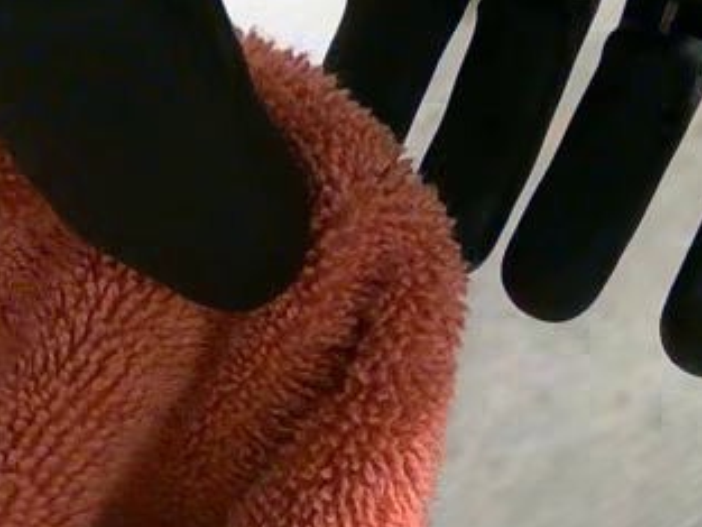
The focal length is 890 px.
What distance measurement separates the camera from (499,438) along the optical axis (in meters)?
0.682

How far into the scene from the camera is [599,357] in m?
0.689

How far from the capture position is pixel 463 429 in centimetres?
69.7

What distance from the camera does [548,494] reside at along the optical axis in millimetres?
644

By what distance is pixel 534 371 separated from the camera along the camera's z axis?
703mm

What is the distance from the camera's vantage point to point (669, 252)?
71.4cm

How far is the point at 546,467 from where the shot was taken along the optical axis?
0.656m

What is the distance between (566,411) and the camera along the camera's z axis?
0.675m

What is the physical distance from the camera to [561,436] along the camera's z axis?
665mm
